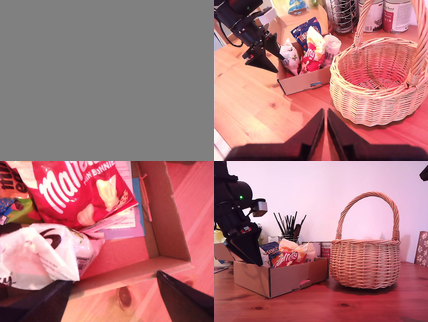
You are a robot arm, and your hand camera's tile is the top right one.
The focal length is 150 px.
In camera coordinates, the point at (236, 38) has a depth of 870 millimeters.
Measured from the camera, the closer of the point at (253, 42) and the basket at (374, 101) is the basket at (374, 101).
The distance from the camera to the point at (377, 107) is 281 millimeters.
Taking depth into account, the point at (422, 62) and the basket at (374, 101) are 96 millimeters apart.
